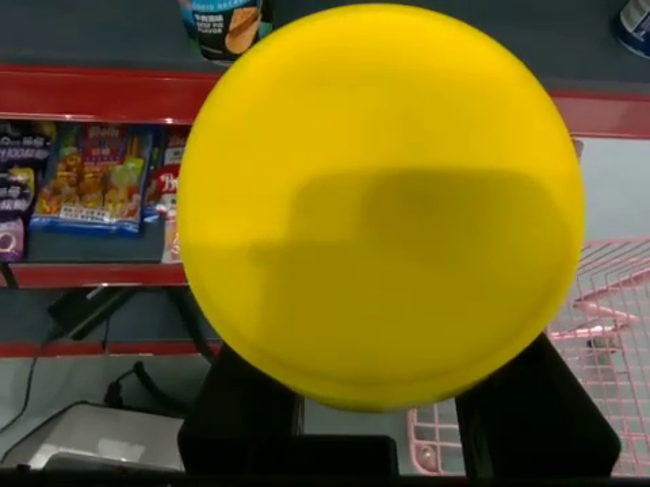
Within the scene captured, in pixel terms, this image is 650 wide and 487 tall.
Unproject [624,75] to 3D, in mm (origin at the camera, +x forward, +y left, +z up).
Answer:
(377, -259, 145)

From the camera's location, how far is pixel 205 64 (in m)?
0.340

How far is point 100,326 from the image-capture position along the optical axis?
107.0 cm

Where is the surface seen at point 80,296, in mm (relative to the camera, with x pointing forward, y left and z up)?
(1046, 560, -124)

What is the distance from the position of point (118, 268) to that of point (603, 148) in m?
1.533

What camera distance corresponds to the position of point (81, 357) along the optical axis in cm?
110.4

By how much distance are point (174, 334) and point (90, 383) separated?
0.238 m

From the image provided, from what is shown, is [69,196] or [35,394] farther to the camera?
[35,394]

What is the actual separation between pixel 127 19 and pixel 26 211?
0.502 meters

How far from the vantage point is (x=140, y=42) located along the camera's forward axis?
345mm

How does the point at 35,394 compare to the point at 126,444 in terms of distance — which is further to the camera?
the point at 35,394

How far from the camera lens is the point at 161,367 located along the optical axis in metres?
1.121

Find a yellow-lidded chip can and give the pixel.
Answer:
(377, 203)

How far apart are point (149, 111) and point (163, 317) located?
825 millimetres

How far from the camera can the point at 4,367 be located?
109.7 centimetres

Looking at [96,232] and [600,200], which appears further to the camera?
[600,200]

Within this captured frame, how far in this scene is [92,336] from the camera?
3.490ft

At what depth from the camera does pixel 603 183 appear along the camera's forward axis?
4.764 feet
